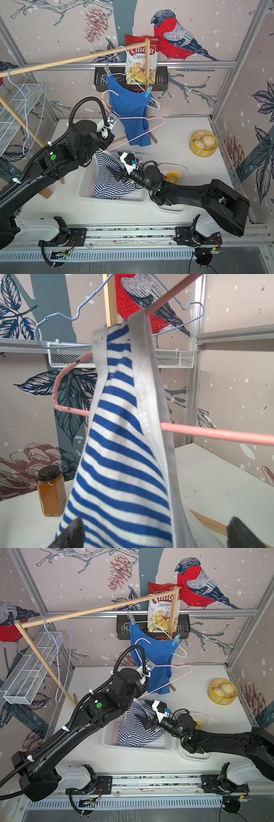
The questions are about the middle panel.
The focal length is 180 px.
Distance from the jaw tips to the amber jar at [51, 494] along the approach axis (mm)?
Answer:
236mm or so.
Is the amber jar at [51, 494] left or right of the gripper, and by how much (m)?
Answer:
Best guess: 0.236m left.
